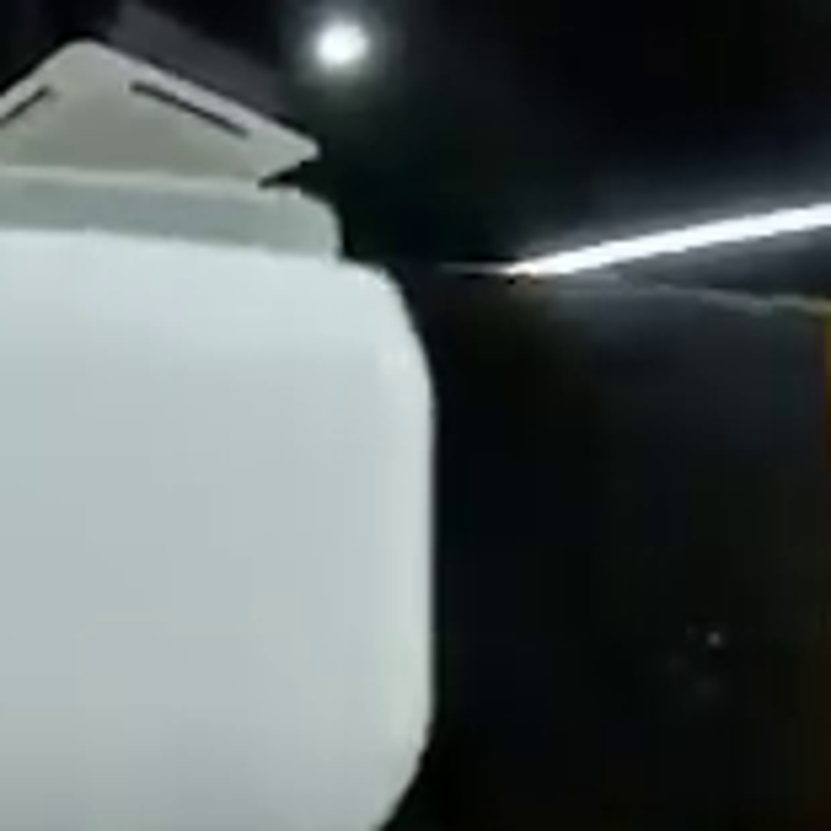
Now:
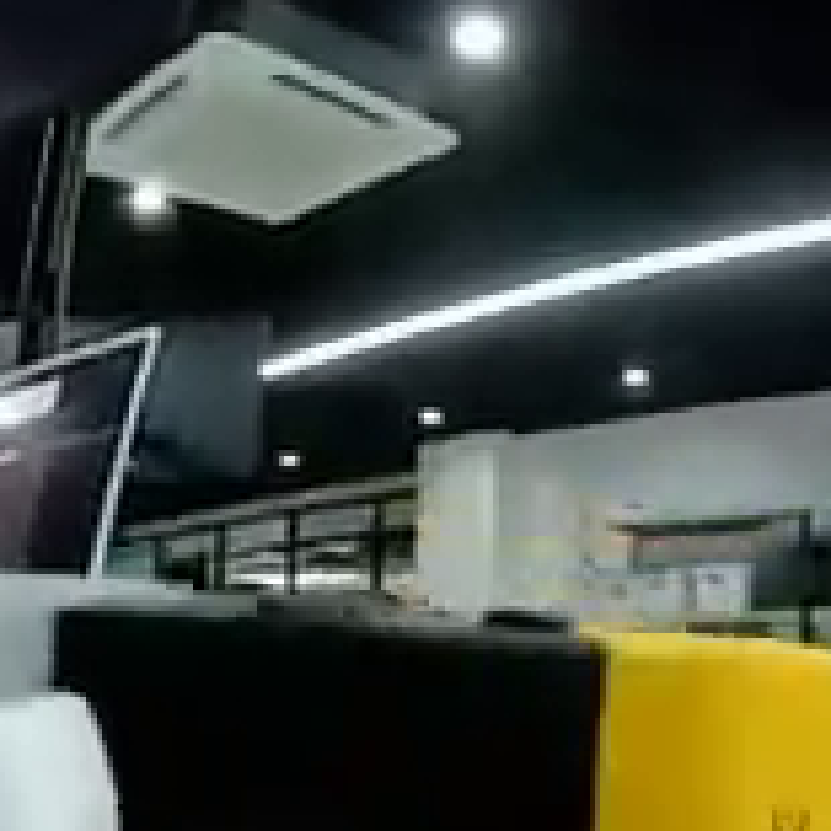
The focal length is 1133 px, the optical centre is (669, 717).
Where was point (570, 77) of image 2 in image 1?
[427, 86]
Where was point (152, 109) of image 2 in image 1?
[17, 119]
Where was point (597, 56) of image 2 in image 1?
[453, 65]
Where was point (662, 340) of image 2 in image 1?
hidden
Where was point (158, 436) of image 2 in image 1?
hidden
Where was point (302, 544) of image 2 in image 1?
hidden
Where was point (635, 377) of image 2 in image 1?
hidden
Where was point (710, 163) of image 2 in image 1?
[565, 174]
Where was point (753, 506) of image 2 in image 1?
hidden
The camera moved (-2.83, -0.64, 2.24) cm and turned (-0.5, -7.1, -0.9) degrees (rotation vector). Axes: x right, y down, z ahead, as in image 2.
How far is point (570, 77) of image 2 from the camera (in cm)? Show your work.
In image 1: (427, 86)
Lens distortion: too large to triangulate
Depth: about 324.8 cm
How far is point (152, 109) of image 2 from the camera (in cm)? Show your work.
In image 1: (17, 119)
Lens distortion: too large to triangulate
Depth: about 263.7 cm
